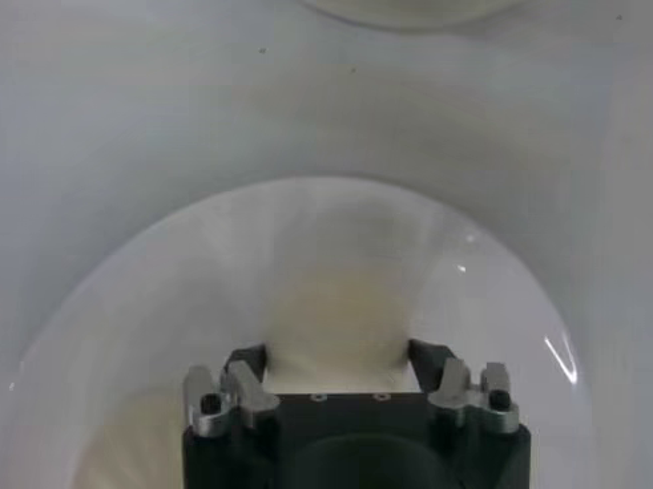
- Verify: the point at (246, 328) has smaller depth from the camera than the point at (563, 202). Reply YES or NO.
= YES.
- Verify: the point at (639, 85) has smaller depth from the camera than the point at (186, 140). Reply YES or NO.
= NO.
- Verify: the point at (200, 465) has smaller depth from the camera than the point at (150, 380). Reply YES or NO.
= YES.
